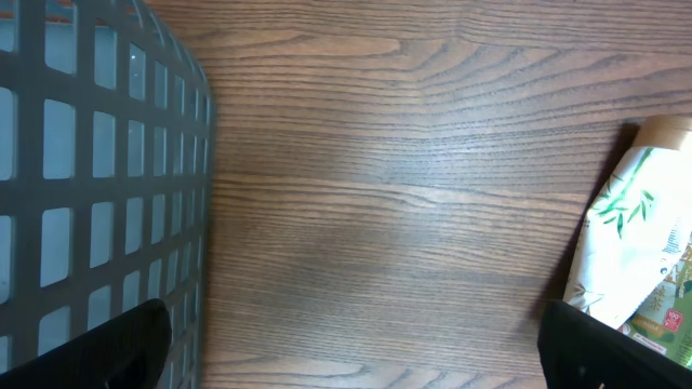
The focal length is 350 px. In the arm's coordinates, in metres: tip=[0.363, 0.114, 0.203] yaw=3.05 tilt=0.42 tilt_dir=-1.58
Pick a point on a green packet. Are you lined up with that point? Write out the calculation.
Green packet: pixel (660, 324)
Spot straight below the gripper: (356, 226)
Gap right in the image ≈ 0.233 m
Gap up in the image ≈ -0.069 m
Image right, in the arm's axes = (cos(yaw), sin(yaw)) = (cos(3.05), sin(3.05)) = (-0.996, 0.091)
Image up, in the arm's axes = (-sin(yaw), cos(yaw)) = (-0.091, -0.996)
Move = gap right × image right + gap up × image up = 0.233 × (-0.996, 0.091) + (-0.069) × (-0.091, -0.996) = (-0.226, 0.090) m
New position = tip + move = (0.363, 0.114) + (-0.226, 0.090) = (0.137, 0.204) m
Length of the move = √((-0.226)² + 0.090²) = 0.243 m
Lined up (within 0.02 m)? 0.243 ≥ 0.02, so no
